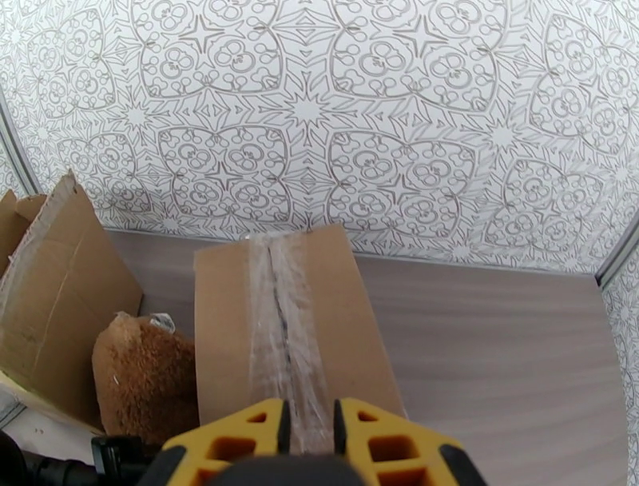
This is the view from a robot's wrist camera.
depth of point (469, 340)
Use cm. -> 39.7
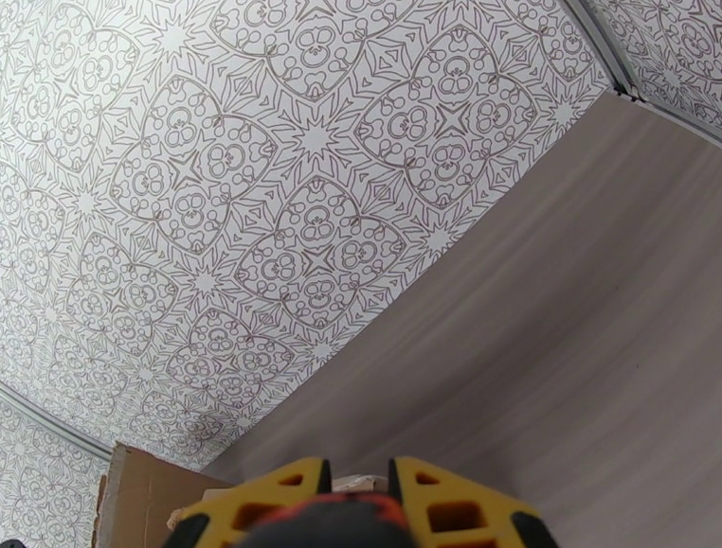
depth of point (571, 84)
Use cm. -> 41.1
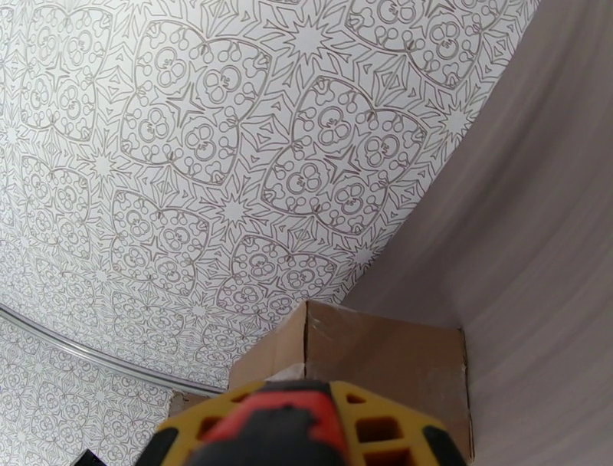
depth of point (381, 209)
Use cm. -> 43.7
